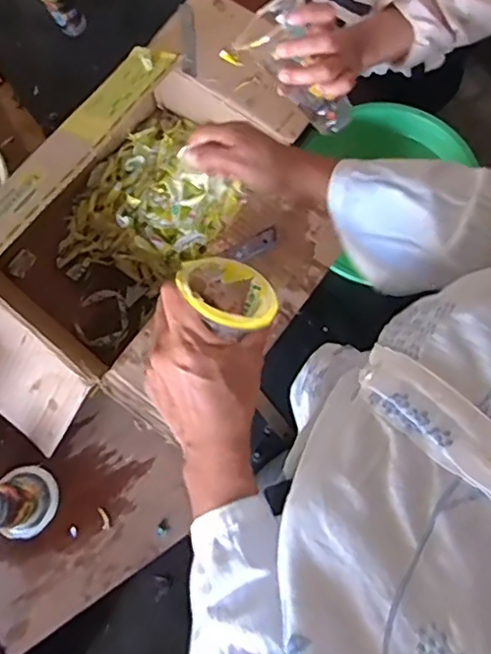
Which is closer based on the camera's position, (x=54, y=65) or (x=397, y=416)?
(x=397, y=416)

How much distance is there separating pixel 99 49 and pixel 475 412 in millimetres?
790

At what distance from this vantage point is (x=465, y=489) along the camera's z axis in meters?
0.253

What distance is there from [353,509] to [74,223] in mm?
610

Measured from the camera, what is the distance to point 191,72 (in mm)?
675

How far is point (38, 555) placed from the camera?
73.4cm

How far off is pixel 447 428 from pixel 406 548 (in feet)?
0.175

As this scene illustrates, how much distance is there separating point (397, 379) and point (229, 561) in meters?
0.181

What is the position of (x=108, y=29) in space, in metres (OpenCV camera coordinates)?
(-0.209, -0.454, 0.830)

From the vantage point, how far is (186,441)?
43.8 centimetres

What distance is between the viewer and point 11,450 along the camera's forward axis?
0.748m

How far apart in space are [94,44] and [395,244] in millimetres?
610

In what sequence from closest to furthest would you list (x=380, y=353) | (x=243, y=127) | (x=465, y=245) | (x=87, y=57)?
(x=380, y=353) < (x=465, y=245) < (x=243, y=127) < (x=87, y=57)

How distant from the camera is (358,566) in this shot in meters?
0.263

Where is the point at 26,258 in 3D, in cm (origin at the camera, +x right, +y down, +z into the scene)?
(-29.1, -9.7, 78.0)

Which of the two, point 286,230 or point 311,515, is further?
point 286,230

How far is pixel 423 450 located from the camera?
27.7 cm

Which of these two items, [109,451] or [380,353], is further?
[109,451]

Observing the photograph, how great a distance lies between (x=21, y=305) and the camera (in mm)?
657

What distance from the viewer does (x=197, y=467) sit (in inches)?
16.93

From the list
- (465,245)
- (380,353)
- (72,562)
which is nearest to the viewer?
(380,353)

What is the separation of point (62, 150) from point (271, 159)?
26.6 centimetres

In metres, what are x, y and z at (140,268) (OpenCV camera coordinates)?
(-0.136, -0.080, 0.757)
